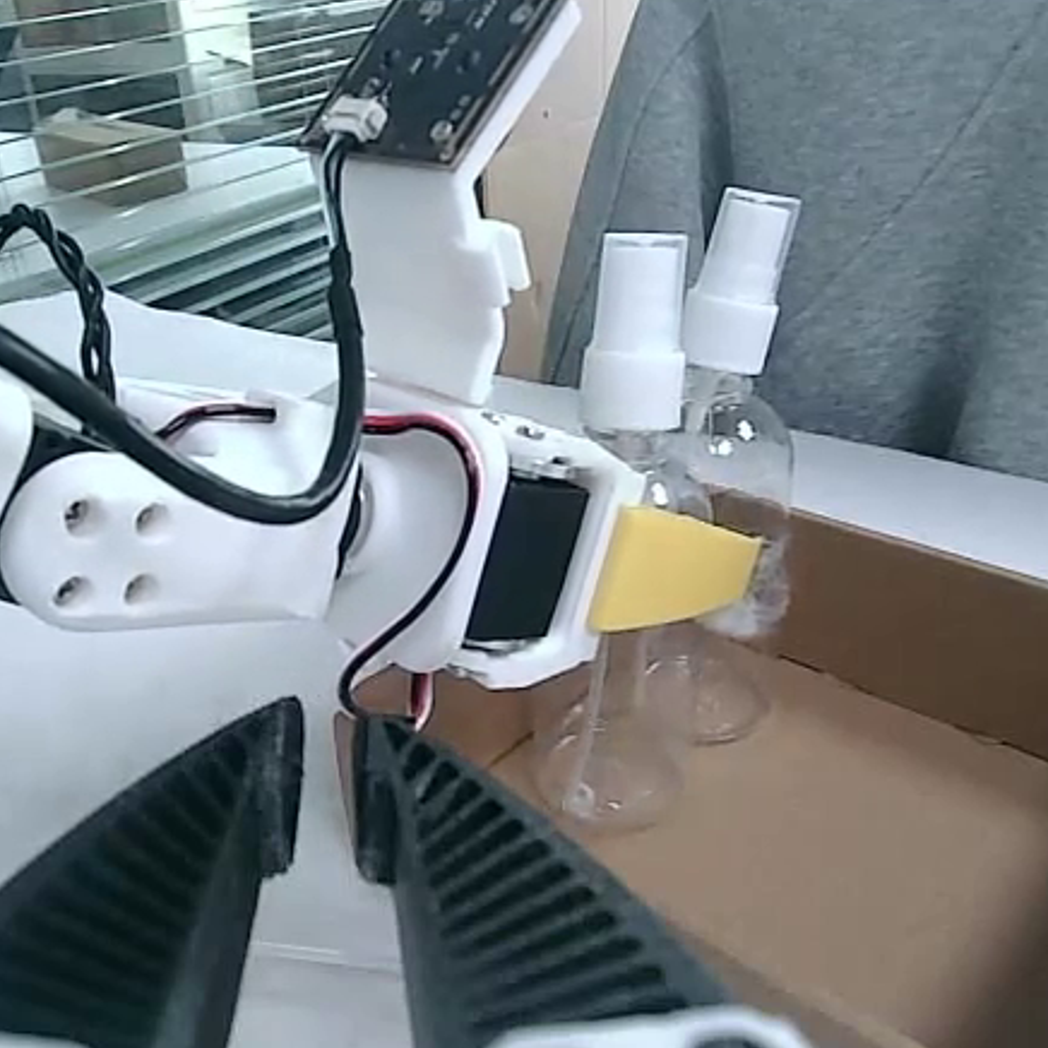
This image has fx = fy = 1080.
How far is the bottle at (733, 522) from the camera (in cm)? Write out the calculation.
Actual size: about 16.2 cm
Edges: (728, 739), (743, 191)
Size in pixels = sqrt((743 - 728)^2 + (739 - 191)^2) = 548 px
Depth = focal length * actual size / size in pixels = 1080 * 16.2 / 548 = 31.9 cm
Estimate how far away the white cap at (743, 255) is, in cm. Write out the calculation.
Actual size: about 4.2 cm
Edges: (720, 368), (756, 194)
Size in pixels = sqrt((756 - 720)^2 + (368 - 194)^2) = 178 px
Depth = focal length * actual size / size in pixels = 1080 * 4.2 / 178 = 25.5 cm
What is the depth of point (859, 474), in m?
0.49
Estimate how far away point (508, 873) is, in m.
0.10
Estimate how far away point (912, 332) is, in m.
0.49
